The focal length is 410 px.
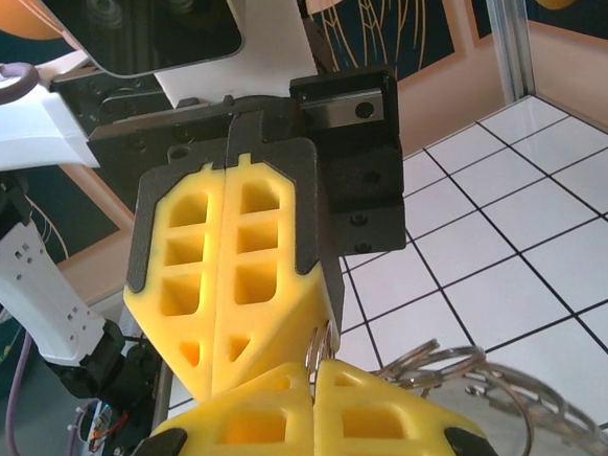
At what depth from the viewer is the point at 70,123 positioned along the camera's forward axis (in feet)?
0.748

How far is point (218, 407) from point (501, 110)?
0.770m

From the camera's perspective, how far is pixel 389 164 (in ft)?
0.468

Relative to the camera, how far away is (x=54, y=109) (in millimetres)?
226

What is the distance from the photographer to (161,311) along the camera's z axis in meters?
0.099

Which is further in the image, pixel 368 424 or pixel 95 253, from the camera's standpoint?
pixel 95 253

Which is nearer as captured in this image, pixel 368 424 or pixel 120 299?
pixel 368 424

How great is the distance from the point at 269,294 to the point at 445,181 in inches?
23.36

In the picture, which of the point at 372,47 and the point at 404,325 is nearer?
the point at 404,325

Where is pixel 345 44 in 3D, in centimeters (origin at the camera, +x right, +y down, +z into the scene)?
(6.8, -30.1, 67.9)

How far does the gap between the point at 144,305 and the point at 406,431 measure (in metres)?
0.067

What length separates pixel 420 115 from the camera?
0.765 m

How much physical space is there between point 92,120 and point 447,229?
1.548ft

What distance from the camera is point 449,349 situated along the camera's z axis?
446 mm

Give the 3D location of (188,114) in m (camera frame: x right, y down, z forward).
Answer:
(-0.038, -0.037, 0.135)

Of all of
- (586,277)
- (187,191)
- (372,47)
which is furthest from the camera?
(372,47)

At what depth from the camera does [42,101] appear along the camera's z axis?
0.739 feet

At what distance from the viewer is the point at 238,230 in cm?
10.5

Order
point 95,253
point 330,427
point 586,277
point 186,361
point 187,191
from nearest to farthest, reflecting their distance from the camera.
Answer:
point 330,427 → point 186,361 → point 187,191 → point 586,277 → point 95,253

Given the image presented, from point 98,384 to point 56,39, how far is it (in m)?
0.502

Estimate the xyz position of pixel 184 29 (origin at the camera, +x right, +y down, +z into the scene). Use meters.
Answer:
(-0.032, -0.053, 0.110)

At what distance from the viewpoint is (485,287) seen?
476 mm

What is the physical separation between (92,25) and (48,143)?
0.173m
